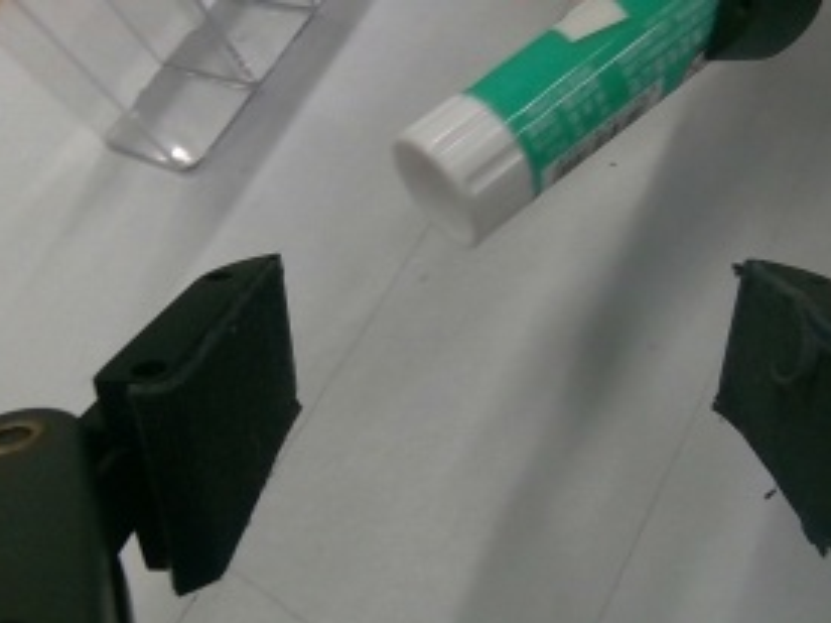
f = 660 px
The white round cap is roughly 22mm across.
